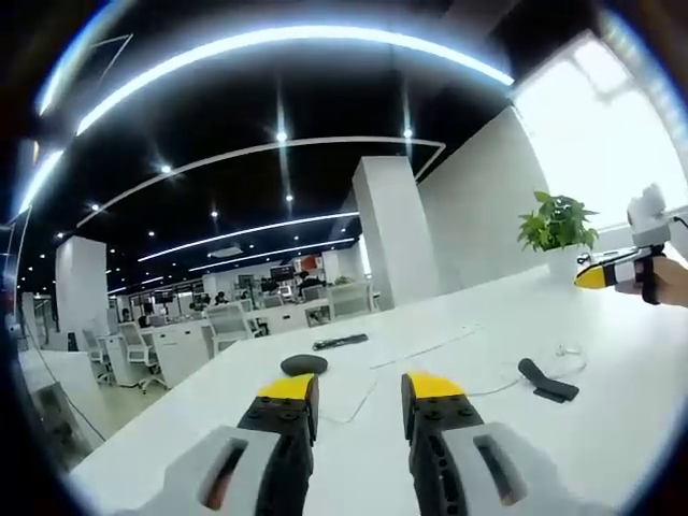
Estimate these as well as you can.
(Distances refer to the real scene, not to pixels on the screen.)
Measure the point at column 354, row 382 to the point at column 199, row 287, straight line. About 5.66 metres.
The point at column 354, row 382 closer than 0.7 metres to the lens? Yes.
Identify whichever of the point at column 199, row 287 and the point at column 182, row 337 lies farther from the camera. The point at column 199, row 287.
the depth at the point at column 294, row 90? About 1.71 metres.
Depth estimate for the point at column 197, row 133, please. About 1.78 metres.
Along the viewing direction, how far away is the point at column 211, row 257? About 4.72 metres.
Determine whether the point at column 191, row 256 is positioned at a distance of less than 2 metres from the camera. No.
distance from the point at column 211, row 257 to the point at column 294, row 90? About 4.42 metres.
